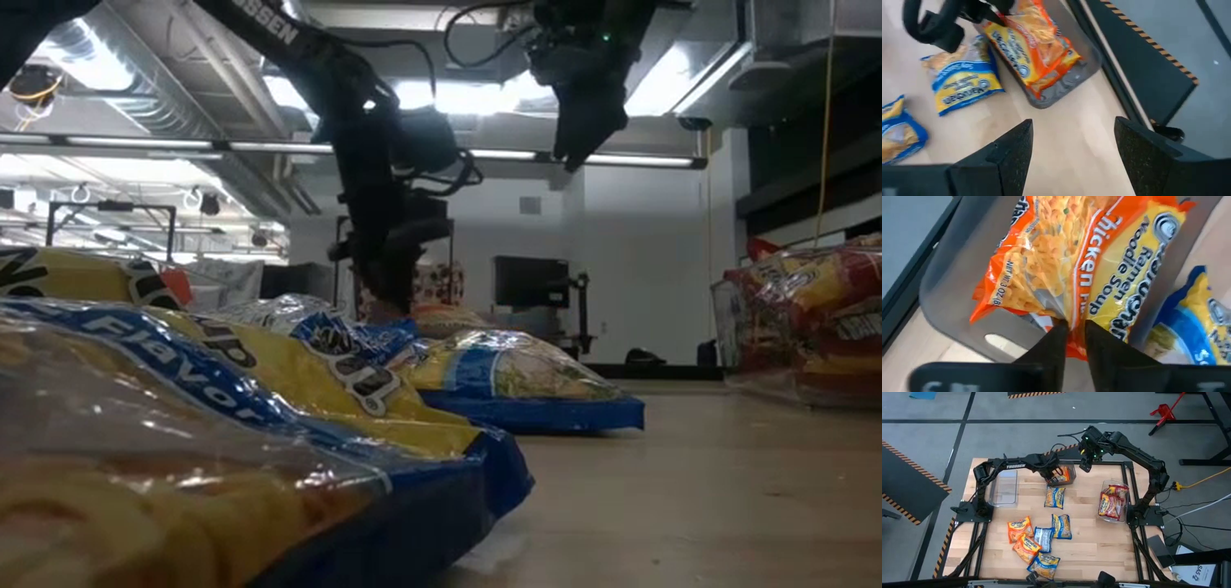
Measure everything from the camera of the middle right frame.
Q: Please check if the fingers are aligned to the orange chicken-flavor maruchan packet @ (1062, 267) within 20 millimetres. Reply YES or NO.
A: NO
